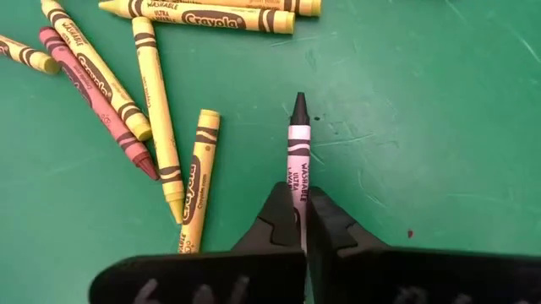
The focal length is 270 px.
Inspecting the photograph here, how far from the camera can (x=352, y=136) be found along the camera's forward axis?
0.116 m

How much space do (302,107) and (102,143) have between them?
9.7 cm

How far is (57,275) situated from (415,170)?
0.173 metres

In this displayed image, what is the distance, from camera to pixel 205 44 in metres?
0.126

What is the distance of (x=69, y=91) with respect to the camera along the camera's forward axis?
13.4 centimetres

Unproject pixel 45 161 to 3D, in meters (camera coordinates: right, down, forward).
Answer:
(-0.113, 0.004, 0.135)

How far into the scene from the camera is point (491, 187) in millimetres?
109

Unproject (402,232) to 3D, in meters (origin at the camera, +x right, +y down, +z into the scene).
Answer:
(0.054, 0.033, 0.113)

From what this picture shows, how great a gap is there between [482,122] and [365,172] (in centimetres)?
5.1

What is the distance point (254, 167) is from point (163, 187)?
4.0 cm

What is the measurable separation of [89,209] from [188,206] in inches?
2.17

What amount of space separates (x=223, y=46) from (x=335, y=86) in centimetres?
5.3

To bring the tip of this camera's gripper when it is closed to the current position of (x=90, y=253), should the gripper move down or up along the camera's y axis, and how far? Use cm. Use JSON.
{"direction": "down", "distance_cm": 3.0}

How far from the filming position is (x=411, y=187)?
114mm

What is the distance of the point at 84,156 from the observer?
0.133m

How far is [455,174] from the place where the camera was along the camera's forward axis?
0.366 feet

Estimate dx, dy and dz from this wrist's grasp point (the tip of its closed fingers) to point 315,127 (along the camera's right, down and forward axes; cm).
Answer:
(0.8, -3.0, 0.8)

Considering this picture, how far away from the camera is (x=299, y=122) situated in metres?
0.111

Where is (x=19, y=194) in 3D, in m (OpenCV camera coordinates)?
(-0.127, 0.021, 0.137)

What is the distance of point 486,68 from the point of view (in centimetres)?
11.0

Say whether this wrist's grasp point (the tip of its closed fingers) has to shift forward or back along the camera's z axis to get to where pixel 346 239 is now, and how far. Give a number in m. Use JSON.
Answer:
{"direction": "back", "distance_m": 0.044}

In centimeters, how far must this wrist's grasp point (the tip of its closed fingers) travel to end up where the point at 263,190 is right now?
1.8
